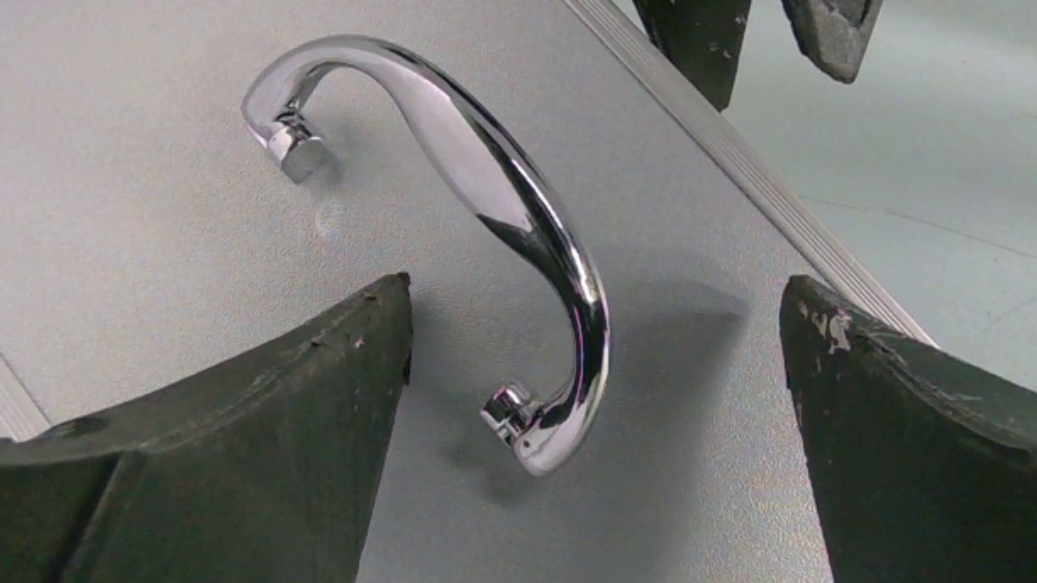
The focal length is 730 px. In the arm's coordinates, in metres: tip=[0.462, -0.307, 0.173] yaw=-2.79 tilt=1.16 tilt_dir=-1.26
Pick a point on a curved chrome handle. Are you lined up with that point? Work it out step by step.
Curved chrome handle: pixel (483, 166)
Going straight down, the gripper lands at: (593, 295)
Offset right in the image ≈ -0.021 m
Offset up in the image ≈ 0.016 m
Image right, in the arm's axes = (cos(yaw), sin(yaw)) = (cos(-2.79), sin(-2.79)) = (-0.939, -0.344)
Image up, in the arm's axes = (-sin(yaw), cos(yaw)) = (0.344, -0.939)
Move = offset right * image right + offset up * image up = -0.021 * (-0.939, -0.344) + 0.016 * (0.344, -0.939) = (0.025, -0.008) m
Target = tip + move = (0.462, -0.307) + (0.025, -0.008) = (0.487, -0.315) m
Distance to move = sqrt(0.025^2 + (-0.008)^2) = 0.026 m
Lined up (within 0.02 m)? 0.026 >= 0.02, so no
